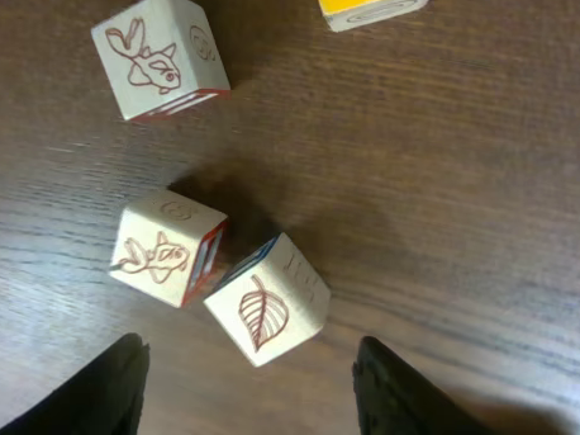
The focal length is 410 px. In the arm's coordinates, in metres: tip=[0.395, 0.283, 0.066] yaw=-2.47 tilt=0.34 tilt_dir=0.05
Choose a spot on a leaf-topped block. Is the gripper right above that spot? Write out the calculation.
Leaf-topped block: pixel (267, 301)
Spot straight below the gripper: (286, 281)
Error right in the picture ≈ -0.006 m
Error up in the picture ≈ -0.007 m
Picture right, in the arm's axes = (cos(yaw), sin(yaw)) = (cos(-2.47), sin(-2.47)) = (-0.783, -0.622)
Picture up, in the arm's axes = (-sin(yaw), cos(yaw)) = (0.622, -0.783)
Move = error right × picture right + error up × picture up = -0.006 × (-0.783, -0.622) + (-0.007) × (0.622, -0.783) = (0.000, 0.009) m
Target = tip + move = (0.395, 0.283) + (0.000, 0.009) = (0.395, 0.292) m
Distance to move = √(0.000² + 0.009²) = 0.009 m
Lined up (within 0.02 m)? 0.009 < 0.02, so yes
